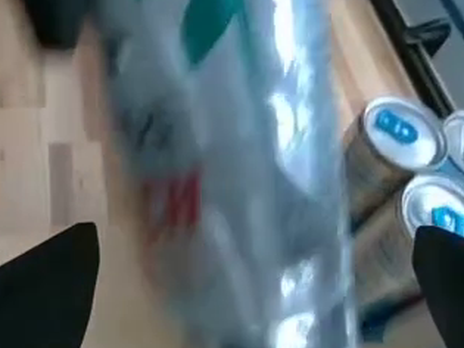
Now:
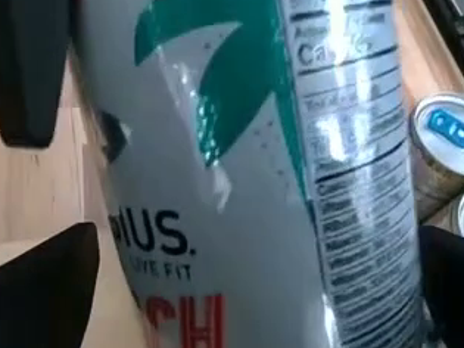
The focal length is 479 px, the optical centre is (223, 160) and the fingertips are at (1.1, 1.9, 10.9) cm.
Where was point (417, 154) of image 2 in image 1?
[365, 149]
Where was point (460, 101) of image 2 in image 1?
[404, 102]
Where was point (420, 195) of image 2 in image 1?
[368, 185]
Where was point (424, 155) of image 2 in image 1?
[372, 150]
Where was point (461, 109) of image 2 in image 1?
[406, 110]
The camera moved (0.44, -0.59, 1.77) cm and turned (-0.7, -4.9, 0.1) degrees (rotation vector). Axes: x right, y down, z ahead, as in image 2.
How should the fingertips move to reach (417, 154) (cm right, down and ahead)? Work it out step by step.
Same point in image 1: (365, 149)
Lens distortion: small, but the parallax is too slight for a reliable depth
Estimated depth ≈ 23.7 cm
Right of the camera = (x - centre x) × depth / focal length = (417 - 223) × 23.7 / 479 = 9.6 cm
Down from the camera = (y - centre y) × depth / focal length = (154 - 160) × 23.7 / 479 = -0.3 cm
Offset = (right, down, depth) - fingertips = (9.6, -0.3, 23.7) - (1.1, 1.9, 10.9) = (8.5, -2.2, 12.8) cm
Would the fingertips close on that exact spot? no
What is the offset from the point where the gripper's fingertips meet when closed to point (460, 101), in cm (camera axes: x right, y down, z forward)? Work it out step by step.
Same point in image 1: (404, 102)
Lens distortion: small
Without the rotation = (404, 102) rotated by (0.7, 4.9, -0.1) degrees = (453, 93)
Parallax in y = 93 - 101 = -8 px, too small to triangulate
Estimated depth ≈ 25.4 cm
Right of the camera ≈ 12.7 cm
Down from the camera ≈ -3.2 cm
Offset = (right, down, depth) - fingertips = (12.7, -3.2, 25.4) - (1.1, 1.9, 10.9) = (11.6, -5.1, 14.5) cm
Would the fingertips close on that exact spot? no
